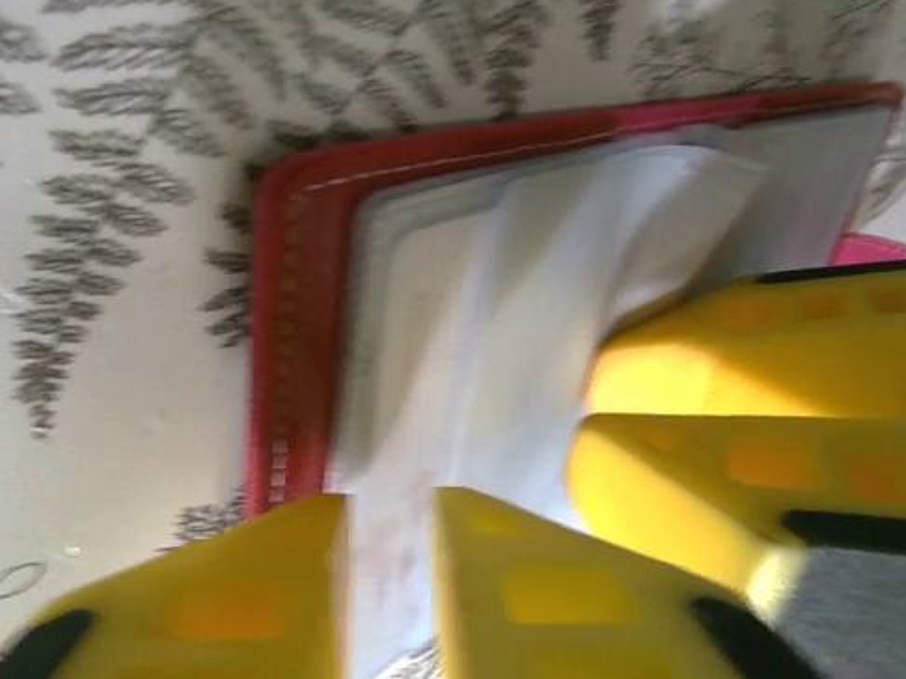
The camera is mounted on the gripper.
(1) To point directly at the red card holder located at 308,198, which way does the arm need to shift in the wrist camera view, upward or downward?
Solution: That's a move up.
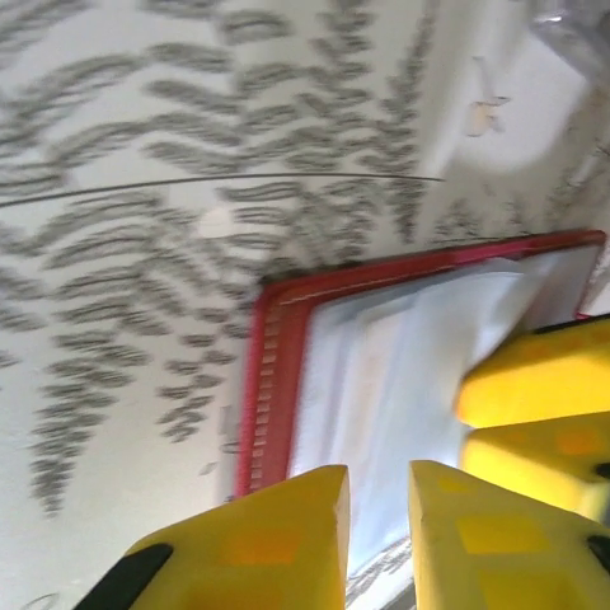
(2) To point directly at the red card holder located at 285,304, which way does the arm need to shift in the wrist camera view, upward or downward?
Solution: That's a move up.
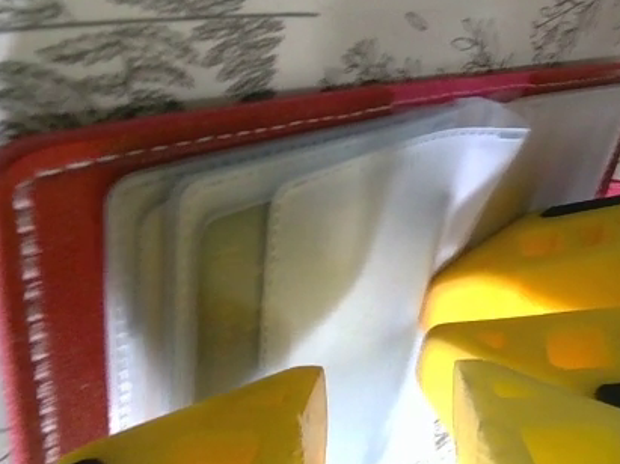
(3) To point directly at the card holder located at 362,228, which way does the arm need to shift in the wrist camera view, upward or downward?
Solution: That's a move up.
